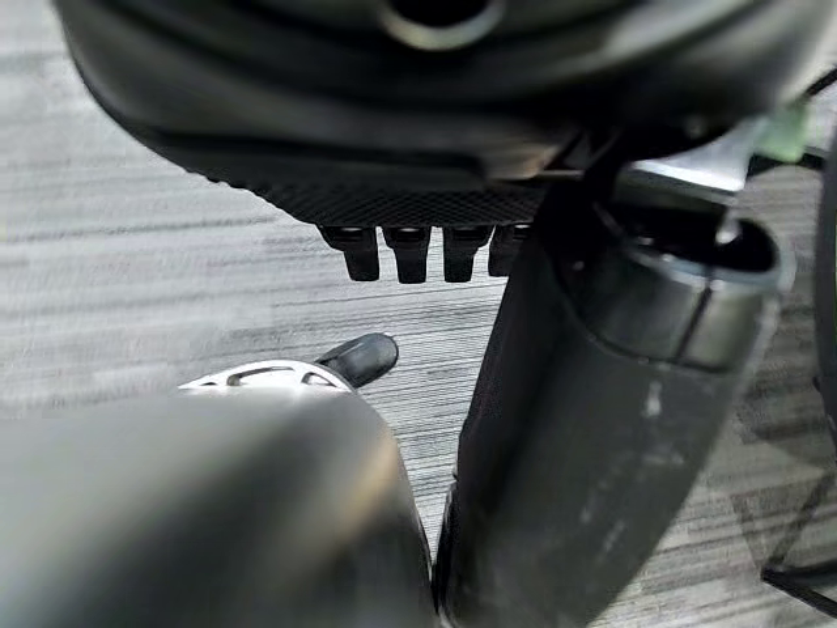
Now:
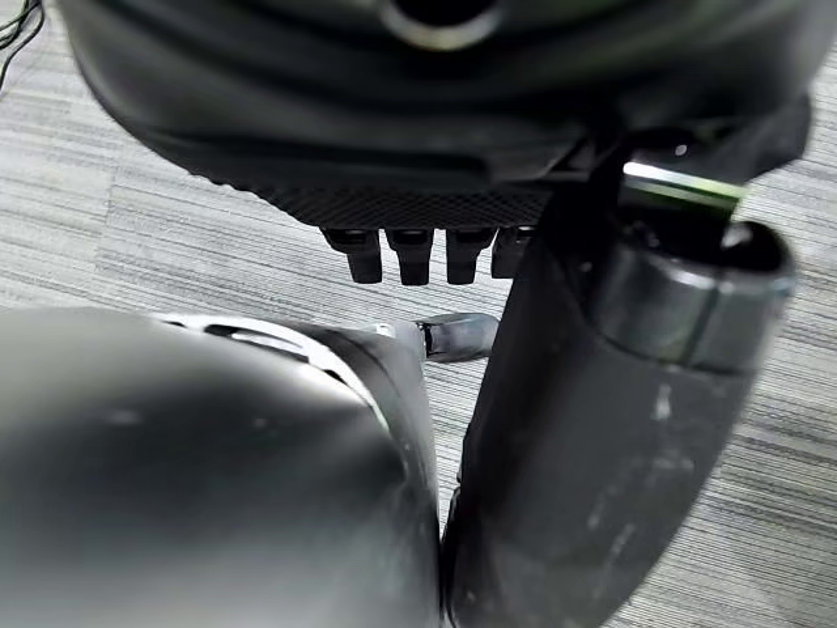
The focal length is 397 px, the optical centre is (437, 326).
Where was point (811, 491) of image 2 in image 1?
hidden
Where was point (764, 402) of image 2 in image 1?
hidden
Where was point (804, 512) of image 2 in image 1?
hidden
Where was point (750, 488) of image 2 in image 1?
hidden
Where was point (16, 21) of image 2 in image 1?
out of view
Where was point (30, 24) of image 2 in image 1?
out of view
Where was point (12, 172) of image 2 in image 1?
out of view
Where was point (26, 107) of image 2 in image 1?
out of view
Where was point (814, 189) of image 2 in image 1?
hidden
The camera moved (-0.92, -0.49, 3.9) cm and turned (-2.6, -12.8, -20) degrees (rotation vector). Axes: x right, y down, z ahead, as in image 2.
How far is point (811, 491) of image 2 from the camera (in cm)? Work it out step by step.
In image 1: hidden, so can't triangulate
Depth by eye ≈ 52.0 cm
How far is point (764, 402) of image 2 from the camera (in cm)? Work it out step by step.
In image 1: hidden, so can't triangulate
Depth by eye ≈ 53.2 cm
